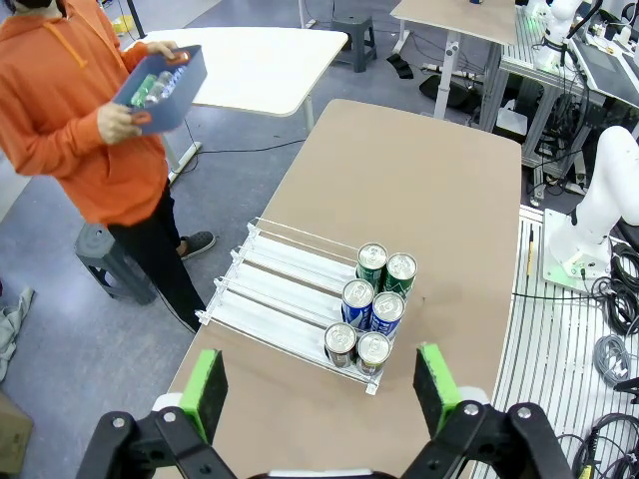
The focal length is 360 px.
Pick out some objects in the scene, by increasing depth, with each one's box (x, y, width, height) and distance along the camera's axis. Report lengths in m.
- blue soda can: [370, 292, 35, 45]; 0.552 m
- blue soda can: [341, 279, 33, 51]; 0.568 m
- green soda can: [383, 252, 34, 48]; 0.588 m
- green soda can: [355, 242, 33, 51]; 0.603 m
- white wire rack: [198, 219, 185, 175]; 0.731 m
- white table: [143, 27, 204, 154]; 1.197 m
- white table: [390, 0, 126, 119]; 1.395 m
- gray plastic stool: [75, 224, 80, 80]; 1.414 m
- gray plastic stool: [330, 16, 46, 57]; 2.550 m

